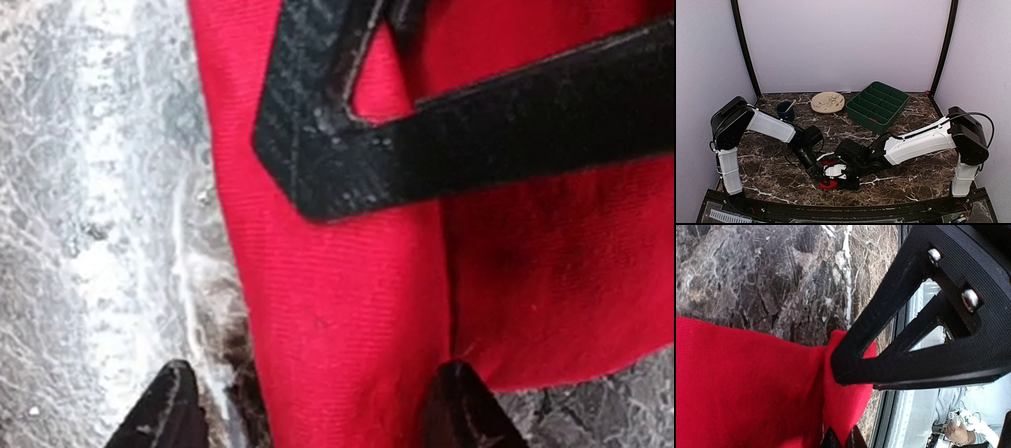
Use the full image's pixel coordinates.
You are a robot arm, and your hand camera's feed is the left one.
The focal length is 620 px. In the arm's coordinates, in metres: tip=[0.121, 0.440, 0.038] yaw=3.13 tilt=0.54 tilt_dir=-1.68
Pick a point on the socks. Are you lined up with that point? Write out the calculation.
Socks: pixel (347, 265)
Going straight down, the gripper lands at: (317, 379)
Gap right in the picture ~ 0.004 m
Gap up in the picture ~ 0.016 m
Picture right, in the arm's axes = (cos(yaw), sin(yaw)) = (cos(3.13), sin(3.13)) = (-1.000, 0.012)
Picture up, in the arm's axes = (-sin(yaw), cos(yaw)) = (-0.012, -1.000)
Move = gap right * picture right + gap up * picture up = 0.004 * (-1.000, 0.012) + 0.016 * (-0.012, -1.000) = (-0.004, -0.016) m
Target = tip + move = (0.121, 0.440) + (-0.004, -0.016) = (0.117, 0.424) m
Length of the move = sqrt((-0.004)**2 + (-0.016)**2) = 0.016 m
Lined up (within 0.02 m)? 0.016 < 0.02, so yes
